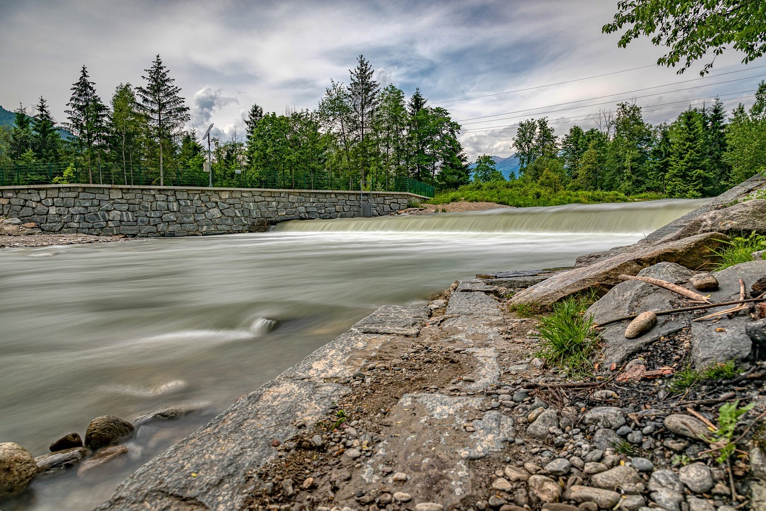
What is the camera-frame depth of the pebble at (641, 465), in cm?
121.8
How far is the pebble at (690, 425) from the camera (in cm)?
127.3
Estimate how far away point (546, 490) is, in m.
1.219
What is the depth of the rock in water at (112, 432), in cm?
201.8
